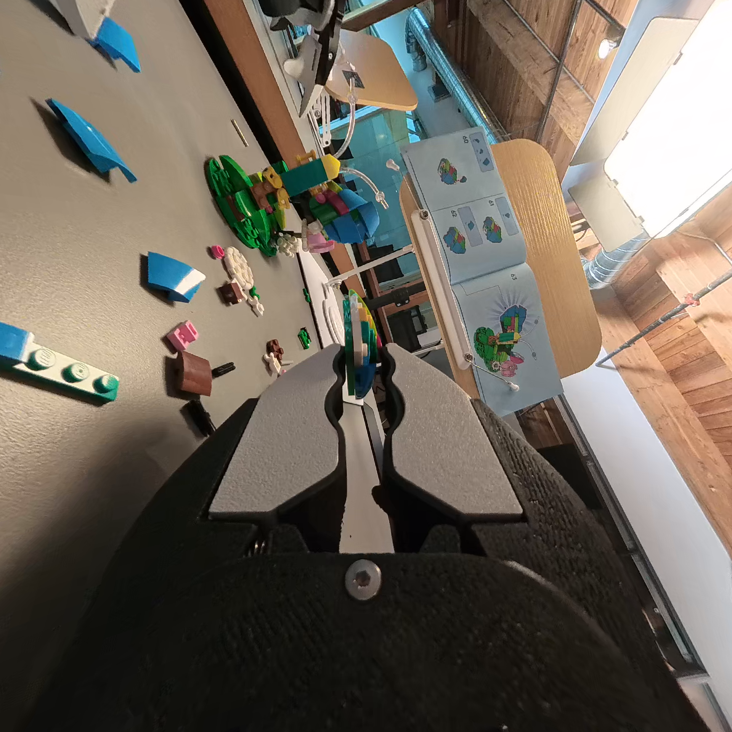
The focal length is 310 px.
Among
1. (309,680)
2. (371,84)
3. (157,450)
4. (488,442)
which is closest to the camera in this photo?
(309,680)

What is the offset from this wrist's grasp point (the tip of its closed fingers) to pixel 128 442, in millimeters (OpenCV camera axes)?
(-73, 31, -49)

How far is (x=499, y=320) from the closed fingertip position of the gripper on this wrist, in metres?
0.332

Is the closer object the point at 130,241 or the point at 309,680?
the point at 309,680

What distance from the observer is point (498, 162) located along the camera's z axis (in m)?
0.425

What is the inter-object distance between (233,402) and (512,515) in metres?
0.134

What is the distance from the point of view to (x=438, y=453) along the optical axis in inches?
3.04

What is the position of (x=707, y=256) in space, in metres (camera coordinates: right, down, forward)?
(2.701, -0.870, 2.429)

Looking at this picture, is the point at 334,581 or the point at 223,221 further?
the point at 223,221

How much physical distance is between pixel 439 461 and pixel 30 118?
16.2cm

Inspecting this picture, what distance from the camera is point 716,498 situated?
9.556ft

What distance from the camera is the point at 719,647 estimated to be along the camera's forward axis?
104.97 inches

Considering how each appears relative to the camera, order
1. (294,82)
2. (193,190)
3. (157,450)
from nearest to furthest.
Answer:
(157,450), (193,190), (294,82)

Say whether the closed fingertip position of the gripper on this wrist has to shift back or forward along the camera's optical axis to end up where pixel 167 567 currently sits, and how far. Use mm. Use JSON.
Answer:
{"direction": "back", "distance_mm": 90}

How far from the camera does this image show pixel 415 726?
0.037m

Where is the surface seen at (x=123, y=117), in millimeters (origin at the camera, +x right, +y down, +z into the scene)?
(-112, -115, 141)

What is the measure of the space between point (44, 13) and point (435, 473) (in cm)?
21.3

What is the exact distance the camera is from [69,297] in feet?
0.300

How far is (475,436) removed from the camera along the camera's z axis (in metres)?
0.082

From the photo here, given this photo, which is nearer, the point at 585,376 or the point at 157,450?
the point at 157,450

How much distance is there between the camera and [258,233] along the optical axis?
244mm

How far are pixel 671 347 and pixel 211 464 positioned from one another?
4.466 meters

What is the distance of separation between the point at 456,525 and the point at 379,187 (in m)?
5.711

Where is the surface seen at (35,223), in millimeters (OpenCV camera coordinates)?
(-95, -41, 89)

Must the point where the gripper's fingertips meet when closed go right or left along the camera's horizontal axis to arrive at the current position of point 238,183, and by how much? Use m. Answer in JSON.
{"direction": "left", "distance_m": 0.093}

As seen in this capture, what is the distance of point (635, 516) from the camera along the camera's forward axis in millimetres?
3081

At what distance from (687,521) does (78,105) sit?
180.31 inches
